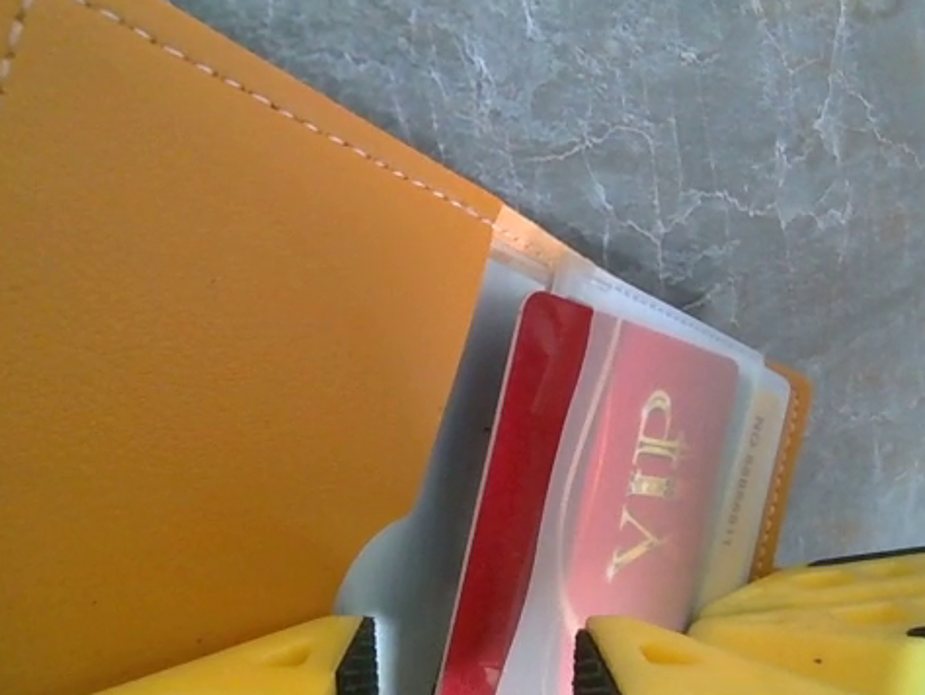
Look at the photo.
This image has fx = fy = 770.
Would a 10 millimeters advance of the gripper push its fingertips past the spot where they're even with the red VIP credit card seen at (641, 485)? Nope
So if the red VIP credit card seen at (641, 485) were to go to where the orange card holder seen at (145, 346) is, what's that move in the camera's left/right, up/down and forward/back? Left: 56 millimeters / up: 20 millimeters / back: 45 millimeters
